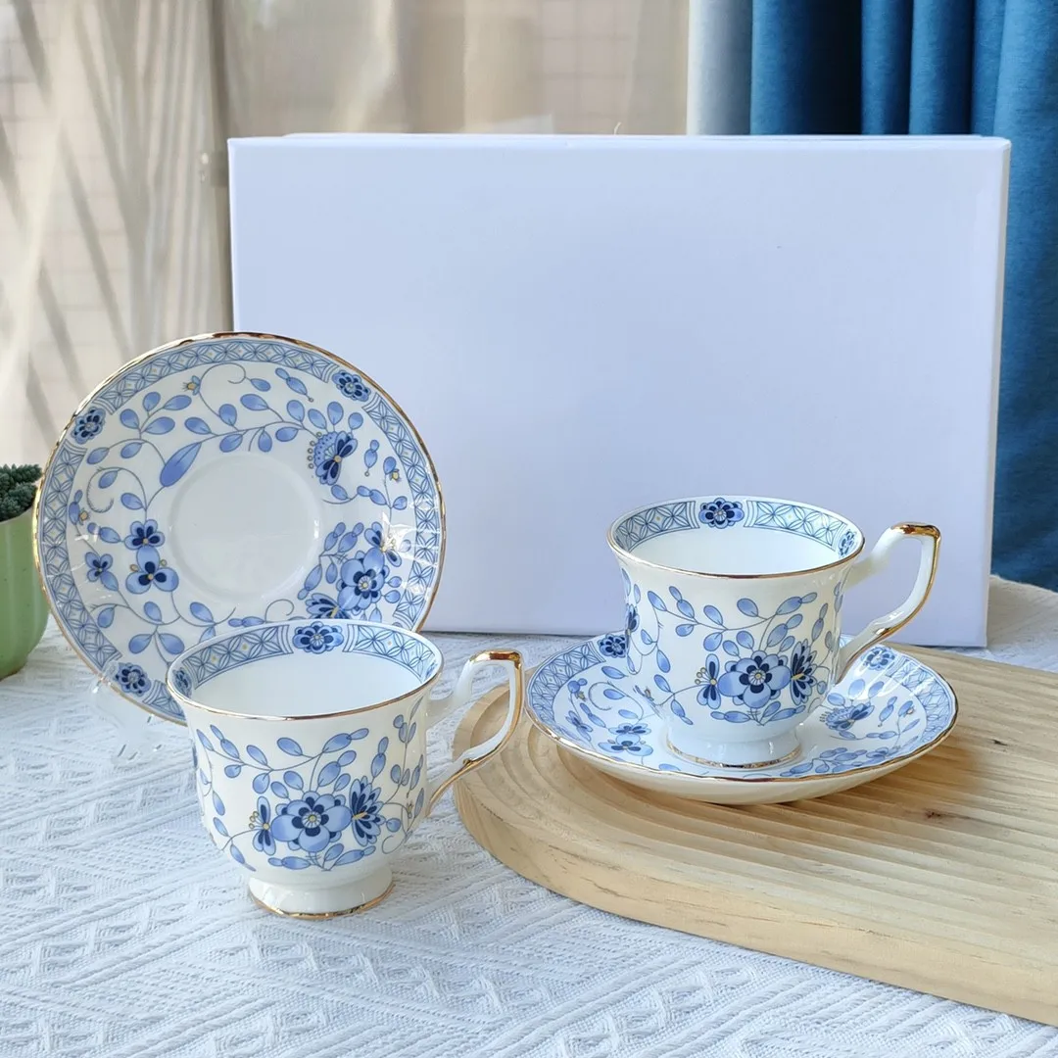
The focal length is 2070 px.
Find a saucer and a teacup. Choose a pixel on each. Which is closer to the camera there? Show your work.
Saucer: at (828, 741), depth: about 73.4 cm
Teacup: at (320, 752), depth: about 62.7 cm
Compare the depths: 62.7 < 73.4
Closer to the camera: teacup
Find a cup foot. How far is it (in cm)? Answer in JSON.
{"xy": [321, 896], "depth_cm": 65.7}
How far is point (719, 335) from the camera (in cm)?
82.6
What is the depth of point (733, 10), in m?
1.029
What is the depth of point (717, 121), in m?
1.040
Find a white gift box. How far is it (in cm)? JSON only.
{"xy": [652, 341], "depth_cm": 82.9}
